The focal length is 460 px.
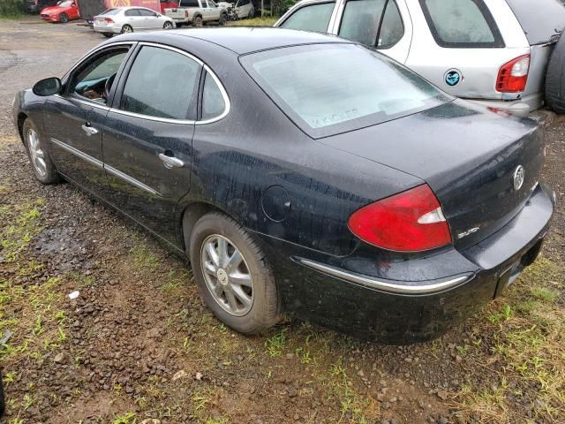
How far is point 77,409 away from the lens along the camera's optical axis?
2039 mm

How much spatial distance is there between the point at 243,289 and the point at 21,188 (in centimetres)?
297

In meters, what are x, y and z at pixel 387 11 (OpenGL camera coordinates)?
(1.05, 2.00, -4.56)

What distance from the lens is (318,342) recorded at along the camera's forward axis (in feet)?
7.80

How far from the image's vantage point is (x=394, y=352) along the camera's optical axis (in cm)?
230

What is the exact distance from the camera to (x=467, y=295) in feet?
5.98

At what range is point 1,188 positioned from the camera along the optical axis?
4.21 metres

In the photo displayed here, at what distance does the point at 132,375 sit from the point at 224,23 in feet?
87.2

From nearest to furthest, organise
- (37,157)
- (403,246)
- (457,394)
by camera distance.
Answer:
(403,246)
(457,394)
(37,157)

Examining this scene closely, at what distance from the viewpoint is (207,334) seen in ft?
8.07

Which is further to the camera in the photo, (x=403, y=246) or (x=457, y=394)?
(x=457, y=394)

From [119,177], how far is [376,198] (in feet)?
6.11

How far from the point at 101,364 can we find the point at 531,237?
2.15 metres

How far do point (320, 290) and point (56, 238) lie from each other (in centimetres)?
234

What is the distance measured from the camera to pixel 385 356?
228cm

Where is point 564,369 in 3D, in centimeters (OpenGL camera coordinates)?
(133, -74, -216)

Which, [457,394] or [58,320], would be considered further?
[58,320]

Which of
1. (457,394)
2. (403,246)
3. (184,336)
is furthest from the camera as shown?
(184,336)

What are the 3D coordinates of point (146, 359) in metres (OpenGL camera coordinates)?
(-0.68, -0.74, -2.29)

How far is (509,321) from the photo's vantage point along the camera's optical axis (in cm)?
245

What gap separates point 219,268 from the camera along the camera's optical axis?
2.37 m

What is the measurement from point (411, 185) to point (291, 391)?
3.61 ft
